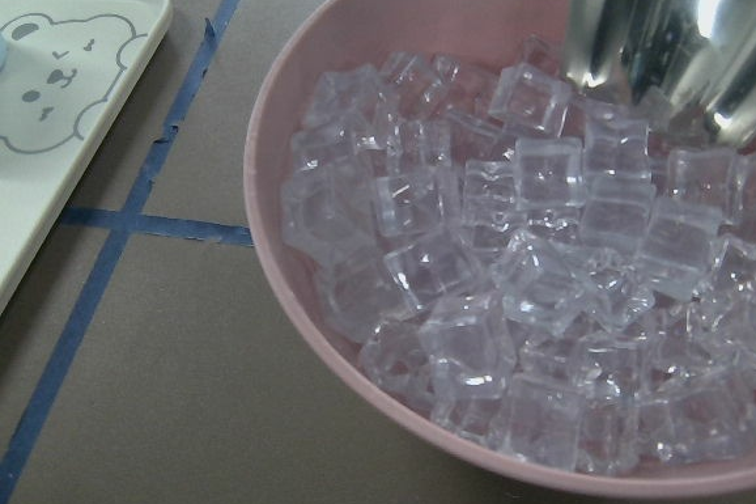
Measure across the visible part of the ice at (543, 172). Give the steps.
True size ≈ 2.3 cm
Endpoints: (514, 175), (579, 170)
Apparent size = √((579 - 514)² + (175 - 170)²) = 65 px
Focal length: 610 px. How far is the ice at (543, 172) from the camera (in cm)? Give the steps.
Depth = focal length · true size / apparent size = 610 · 2.3 / 65 = 21.6 cm
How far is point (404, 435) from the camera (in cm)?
23.1
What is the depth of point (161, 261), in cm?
27.1
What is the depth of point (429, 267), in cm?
19.5
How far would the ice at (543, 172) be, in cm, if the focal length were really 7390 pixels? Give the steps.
Depth = focal length · true size / apparent size = 7390 · 2.3 / 65 = 261.5 cm
